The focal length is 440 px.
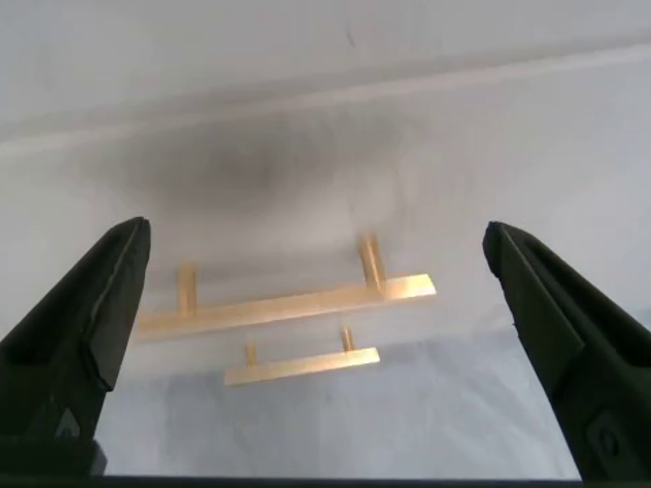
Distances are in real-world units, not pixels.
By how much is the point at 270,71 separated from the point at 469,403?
605mm

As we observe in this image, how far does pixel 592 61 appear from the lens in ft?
0.677

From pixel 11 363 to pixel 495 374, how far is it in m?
0.682

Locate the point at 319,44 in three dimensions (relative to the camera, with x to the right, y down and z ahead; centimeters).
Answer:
(-0.3, -7.3, 16.1)

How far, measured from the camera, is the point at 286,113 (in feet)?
0.625

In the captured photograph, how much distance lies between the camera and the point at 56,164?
183mm

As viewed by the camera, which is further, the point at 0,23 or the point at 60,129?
the point at 60,129

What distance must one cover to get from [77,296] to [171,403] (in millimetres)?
646

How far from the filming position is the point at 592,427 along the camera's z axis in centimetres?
8.8

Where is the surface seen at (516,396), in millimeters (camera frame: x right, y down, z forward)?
(266, 215, 651)

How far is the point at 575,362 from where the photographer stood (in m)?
0.092

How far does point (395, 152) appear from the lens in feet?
0.771

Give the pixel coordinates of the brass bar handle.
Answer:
(284, 305)

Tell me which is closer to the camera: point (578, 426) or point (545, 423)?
point (578, 426)

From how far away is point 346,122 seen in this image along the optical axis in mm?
205

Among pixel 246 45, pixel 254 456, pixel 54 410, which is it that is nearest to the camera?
pixel 54 410

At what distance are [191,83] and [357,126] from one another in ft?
0.261

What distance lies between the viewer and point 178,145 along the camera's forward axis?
192 mm
